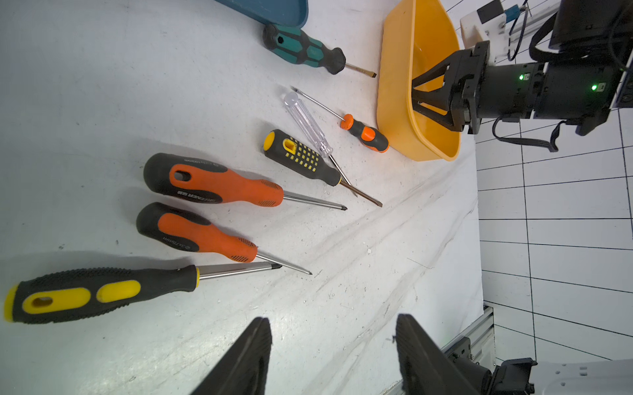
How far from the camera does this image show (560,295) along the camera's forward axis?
539 millimetres

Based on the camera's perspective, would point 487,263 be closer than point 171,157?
No

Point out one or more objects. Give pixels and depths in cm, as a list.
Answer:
- large black-and-yellow screwdriver (102,294): 12.6 cm

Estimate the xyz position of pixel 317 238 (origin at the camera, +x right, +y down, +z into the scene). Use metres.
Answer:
(-0.011, 0.044, 0.256)

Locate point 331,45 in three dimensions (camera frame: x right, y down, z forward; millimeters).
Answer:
(6, -186, 288)

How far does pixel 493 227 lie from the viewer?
0.649 metres

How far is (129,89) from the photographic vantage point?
0.156 meters

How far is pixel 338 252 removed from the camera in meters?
0.275

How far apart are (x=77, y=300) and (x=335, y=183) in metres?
0.212

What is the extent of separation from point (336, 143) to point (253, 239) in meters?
0.150

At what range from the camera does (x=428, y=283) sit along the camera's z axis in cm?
41.9

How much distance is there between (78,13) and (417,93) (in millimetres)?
323

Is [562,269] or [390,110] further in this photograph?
[562,269]

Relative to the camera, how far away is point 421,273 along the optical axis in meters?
0.405

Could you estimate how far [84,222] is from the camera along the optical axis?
0.455ft

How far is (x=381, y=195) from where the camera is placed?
0.339 m

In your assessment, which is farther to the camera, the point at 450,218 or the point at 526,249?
the point at 526,249

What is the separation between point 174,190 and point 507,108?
312mm
